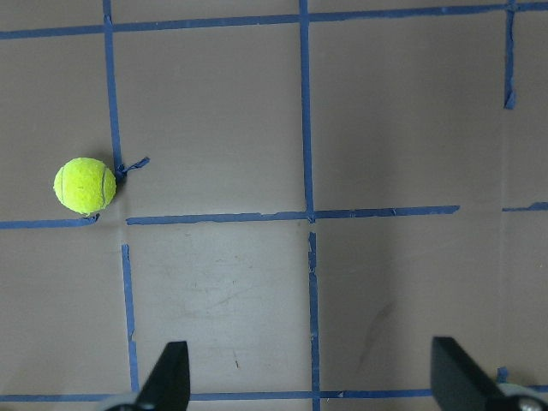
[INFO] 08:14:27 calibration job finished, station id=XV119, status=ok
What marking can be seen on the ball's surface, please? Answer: A pale curved seam line.
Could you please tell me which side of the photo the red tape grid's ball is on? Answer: Left side, but the tape is blue.
At what distance from the camera does the point at (312, 381) appear? Use centimetres. A rough figure will do. Answer: 52
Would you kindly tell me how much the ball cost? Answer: Sorry, the photo can't show that.
How far into the scene is point (37, 292), counting from the camera? Use centimetres. A rough figure will do. Answer: 52
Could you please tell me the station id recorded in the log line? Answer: XV119
